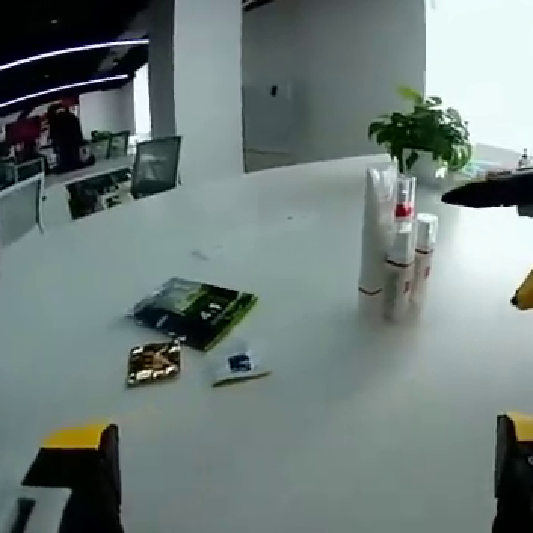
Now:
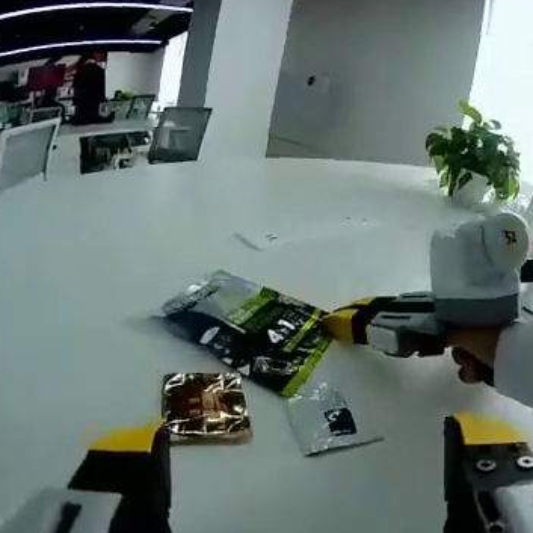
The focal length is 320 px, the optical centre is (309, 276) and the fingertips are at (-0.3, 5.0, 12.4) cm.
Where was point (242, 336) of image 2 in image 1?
[183, 318]
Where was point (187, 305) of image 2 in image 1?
[149, 305]
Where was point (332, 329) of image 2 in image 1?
[249, 304]
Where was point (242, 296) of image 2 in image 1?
[187, 292]
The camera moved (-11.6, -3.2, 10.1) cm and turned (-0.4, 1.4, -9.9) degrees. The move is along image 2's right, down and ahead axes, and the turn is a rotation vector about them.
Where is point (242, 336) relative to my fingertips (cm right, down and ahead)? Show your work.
Same point in image 1: (183, 318)
Lens distortion: too large to triangulate
Estimated depth: about 27.7 cm
Right of the camera: about -6.0 cm
Down from the camera: about 5.3 cm
From the fingertips = (right, down, depth) - fingertips = (-6.0, 5.3, 27.7) - (-0.3, 5.0, 12.4) = (-5.7, 0.3, 15.3) cm
Between the fingers? no
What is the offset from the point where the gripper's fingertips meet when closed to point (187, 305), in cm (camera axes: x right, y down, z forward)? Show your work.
Same point in image 1: (149, 305)
Lens distortion: too large to triangulate
Estimated depth: about 30.0 cm
Right of the camera: about -12.1 cm
Down from the camera: about 2.9 cm
From the fingertips = (right, down, depth) - fingertips = (-12.1, 2.9, 30.0) - (-0.3, 5.0, 12.4) = (-11.8, -2.1, 17.6) cm
Between the fingers? no
